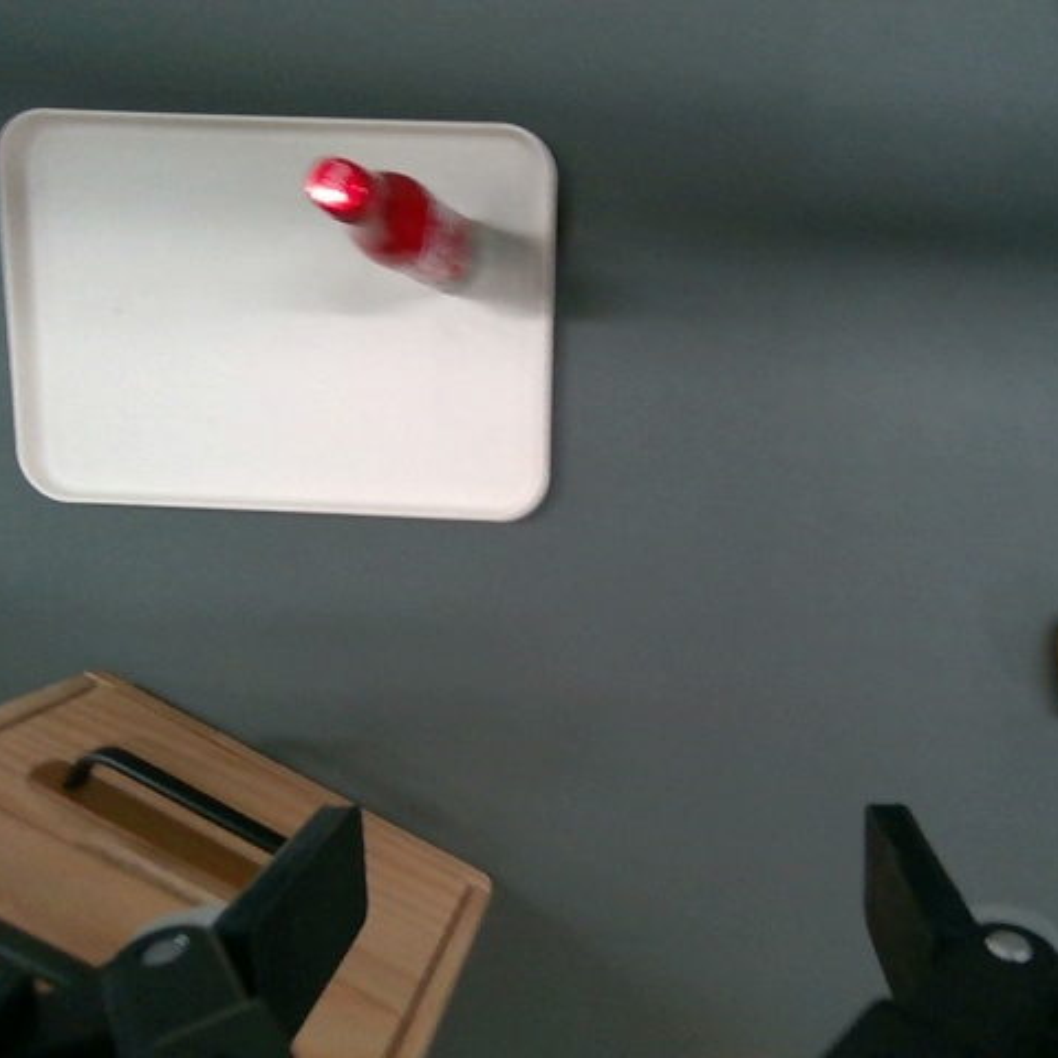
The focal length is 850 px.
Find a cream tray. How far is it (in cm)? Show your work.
Pixel: (210, 375)
Endpoints: (6, 307), (551, 324)
Apparent size = √((551 − 6)² + (324 − 307)²) = 545 px
Actual size ≈ 38.3 cm
Depth = focal length × actual size ÷ apparent size = 850 × 38.3 ÷ 545 = 59.7 cm
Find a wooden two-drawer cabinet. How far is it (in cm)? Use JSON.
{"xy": [144, 884], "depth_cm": 46.2}
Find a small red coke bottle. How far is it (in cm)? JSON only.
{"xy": [395, 217], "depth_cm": 43.6}
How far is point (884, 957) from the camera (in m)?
0.12
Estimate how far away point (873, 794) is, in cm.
63.1
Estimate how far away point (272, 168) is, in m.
0.57
